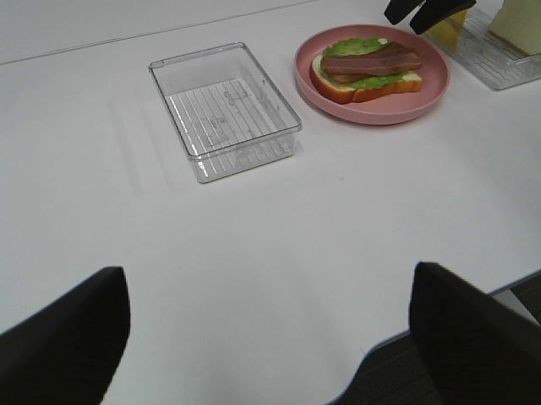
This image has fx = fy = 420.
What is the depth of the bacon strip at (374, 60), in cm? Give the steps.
Physical size ≈ 13.1 cm
Edge pixels: (324, 71), (415, 53)
Size in the image = √((415 − 324)² + (71 − 53)²) = 93 px
Distance from the camera = focal length × physical size ÷ size in the image = 420 × 13.1 ÷ 93 = 59.2 cm
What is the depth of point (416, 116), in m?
0.53
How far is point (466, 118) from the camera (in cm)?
54.6
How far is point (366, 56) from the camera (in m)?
0.57
